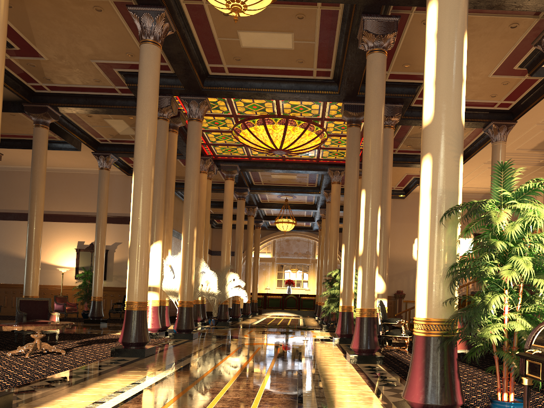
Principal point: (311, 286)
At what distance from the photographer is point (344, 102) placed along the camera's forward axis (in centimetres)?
1122

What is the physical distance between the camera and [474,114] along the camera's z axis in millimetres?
12247

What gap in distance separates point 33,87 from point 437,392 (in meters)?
12.8

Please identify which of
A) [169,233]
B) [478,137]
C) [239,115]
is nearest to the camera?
[169,233]

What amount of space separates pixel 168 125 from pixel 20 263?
12142mm

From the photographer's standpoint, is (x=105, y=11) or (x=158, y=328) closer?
(x=105, y=11)

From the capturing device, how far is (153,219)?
36.8ft

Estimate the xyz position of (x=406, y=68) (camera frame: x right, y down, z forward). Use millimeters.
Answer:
(2092, -4804, 10202)

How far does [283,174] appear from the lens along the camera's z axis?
755 inches

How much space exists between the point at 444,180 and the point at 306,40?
6.86 metres

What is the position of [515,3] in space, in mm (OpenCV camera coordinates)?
(3261, -4541, 7429)

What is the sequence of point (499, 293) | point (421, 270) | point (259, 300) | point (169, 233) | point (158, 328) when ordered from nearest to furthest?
point (499, 293) < point (421, 270) < point (158, 328) < point (169, 233) < point (259, 300)

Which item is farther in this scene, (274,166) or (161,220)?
(274,166)

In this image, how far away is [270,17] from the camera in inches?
335

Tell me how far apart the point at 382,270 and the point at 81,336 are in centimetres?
746

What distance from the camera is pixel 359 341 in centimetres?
779

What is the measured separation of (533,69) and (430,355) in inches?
336

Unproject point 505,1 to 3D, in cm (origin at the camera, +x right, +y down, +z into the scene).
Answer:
(309, -455, 739)

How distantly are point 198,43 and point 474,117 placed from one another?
7252mm

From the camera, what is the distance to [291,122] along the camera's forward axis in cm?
1301

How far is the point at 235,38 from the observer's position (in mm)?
9209

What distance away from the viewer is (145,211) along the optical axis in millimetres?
7841

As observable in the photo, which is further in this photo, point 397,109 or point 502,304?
point 397,109
